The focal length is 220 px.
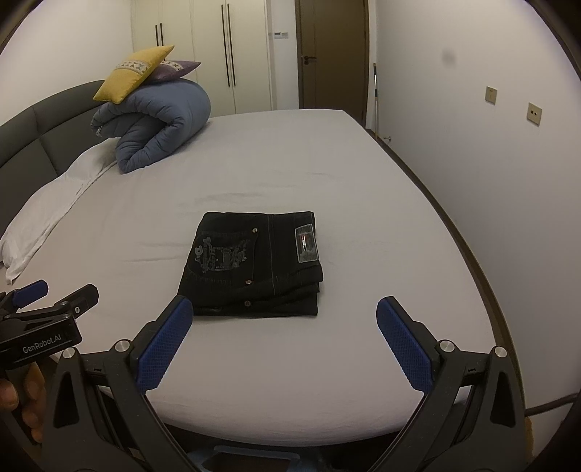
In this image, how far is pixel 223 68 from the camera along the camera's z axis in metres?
1.544

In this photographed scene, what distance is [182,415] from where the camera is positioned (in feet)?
0.746

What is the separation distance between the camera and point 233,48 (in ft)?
4.693

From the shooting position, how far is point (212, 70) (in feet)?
5.051

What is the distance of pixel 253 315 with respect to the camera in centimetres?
35.7

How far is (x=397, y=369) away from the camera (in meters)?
0.276
